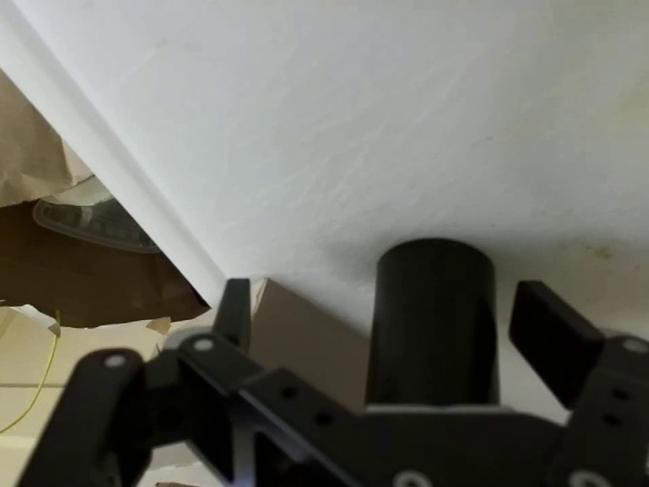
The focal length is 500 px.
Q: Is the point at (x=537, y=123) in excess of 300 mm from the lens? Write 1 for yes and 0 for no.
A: 0
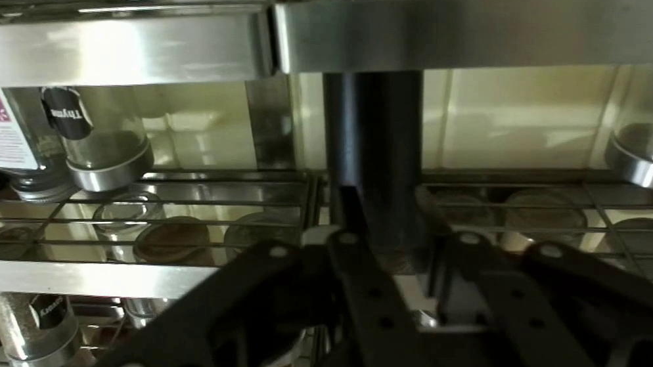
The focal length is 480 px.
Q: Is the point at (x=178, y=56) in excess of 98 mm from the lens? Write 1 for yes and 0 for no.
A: 1
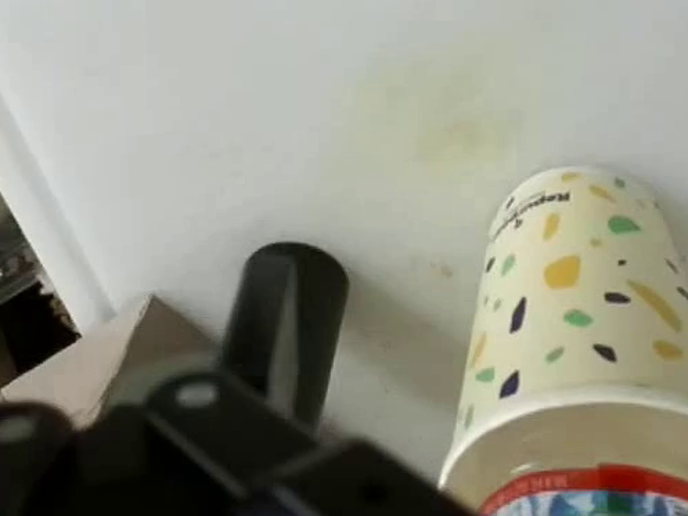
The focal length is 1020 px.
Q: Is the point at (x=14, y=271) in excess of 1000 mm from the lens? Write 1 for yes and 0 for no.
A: 0
